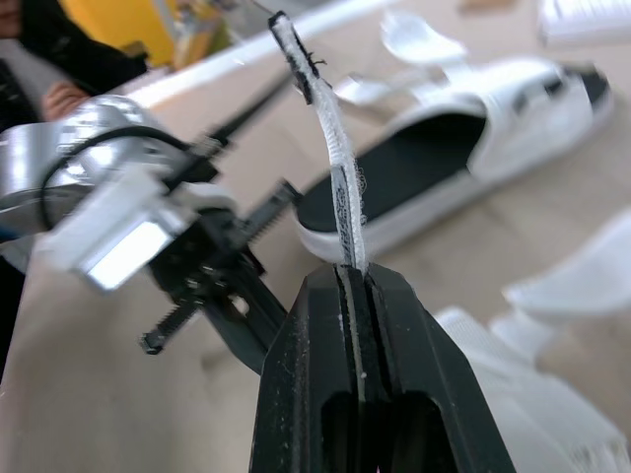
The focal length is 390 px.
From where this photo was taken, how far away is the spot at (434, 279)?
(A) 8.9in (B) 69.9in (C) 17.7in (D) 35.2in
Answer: A
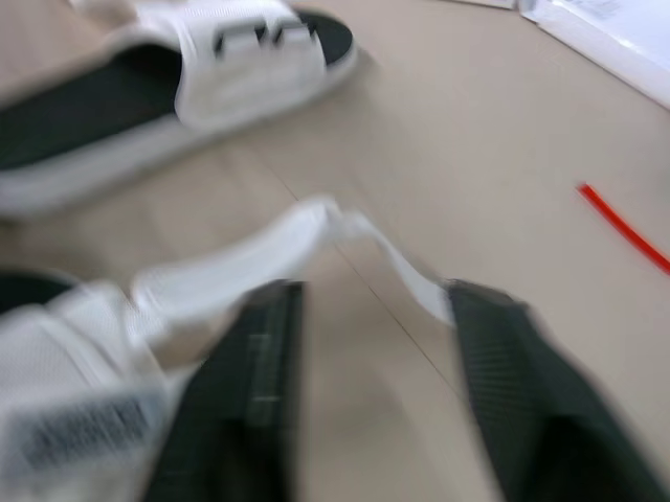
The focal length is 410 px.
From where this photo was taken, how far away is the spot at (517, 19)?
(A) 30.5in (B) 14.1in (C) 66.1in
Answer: B
